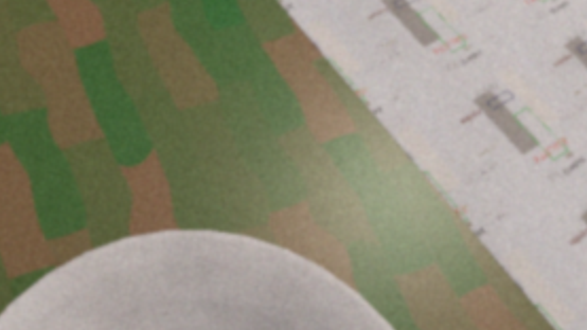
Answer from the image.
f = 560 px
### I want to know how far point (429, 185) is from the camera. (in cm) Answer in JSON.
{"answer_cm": 24.7}

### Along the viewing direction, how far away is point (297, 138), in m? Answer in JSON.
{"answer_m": 0.239}

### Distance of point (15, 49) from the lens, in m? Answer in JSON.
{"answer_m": 0.217}

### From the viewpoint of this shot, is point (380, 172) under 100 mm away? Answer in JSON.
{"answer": false}

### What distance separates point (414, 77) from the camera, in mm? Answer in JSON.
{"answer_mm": 271}

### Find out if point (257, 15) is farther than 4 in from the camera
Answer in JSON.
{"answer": true}

